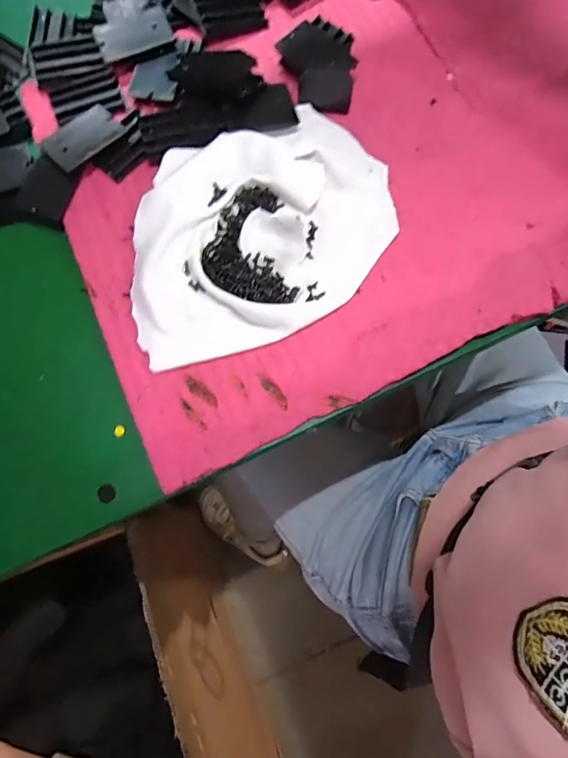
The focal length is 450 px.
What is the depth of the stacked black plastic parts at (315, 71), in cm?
34.4
